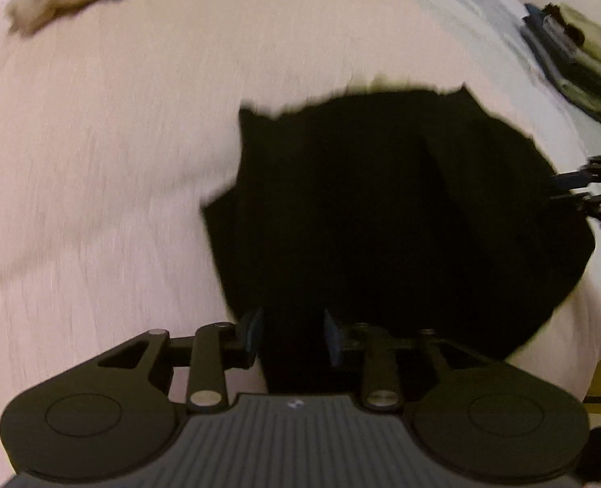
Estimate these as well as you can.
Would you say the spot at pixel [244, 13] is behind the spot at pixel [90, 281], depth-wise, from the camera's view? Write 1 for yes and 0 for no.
1
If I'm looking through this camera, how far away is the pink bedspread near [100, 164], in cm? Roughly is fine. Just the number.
20
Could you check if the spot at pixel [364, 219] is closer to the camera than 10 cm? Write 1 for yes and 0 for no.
0
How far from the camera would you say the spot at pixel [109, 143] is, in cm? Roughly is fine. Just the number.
20
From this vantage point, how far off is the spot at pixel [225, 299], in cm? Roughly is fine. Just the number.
19
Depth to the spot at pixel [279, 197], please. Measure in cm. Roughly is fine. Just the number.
21
